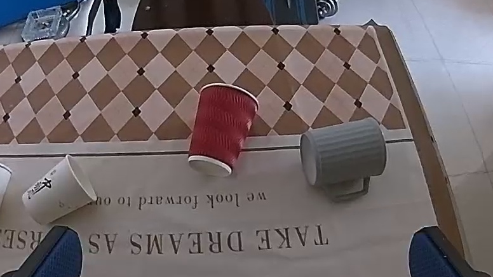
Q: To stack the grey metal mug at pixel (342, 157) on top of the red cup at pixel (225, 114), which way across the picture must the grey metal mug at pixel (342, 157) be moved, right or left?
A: left
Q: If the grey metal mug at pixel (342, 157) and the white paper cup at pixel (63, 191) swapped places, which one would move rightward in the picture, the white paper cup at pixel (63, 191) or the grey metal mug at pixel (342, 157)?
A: the white paper cup
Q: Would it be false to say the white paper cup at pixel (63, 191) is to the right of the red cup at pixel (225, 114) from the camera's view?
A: yes
